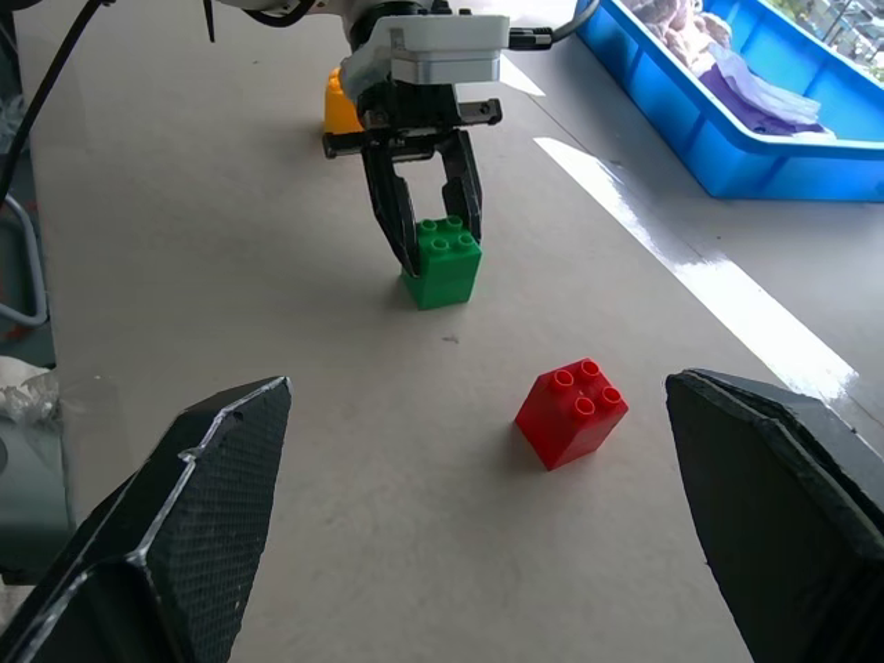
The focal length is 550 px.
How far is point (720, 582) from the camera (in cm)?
8.0
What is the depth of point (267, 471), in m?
0.089
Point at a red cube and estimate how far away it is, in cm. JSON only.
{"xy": [571, 410], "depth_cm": 22.7}
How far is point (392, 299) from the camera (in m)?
0.297
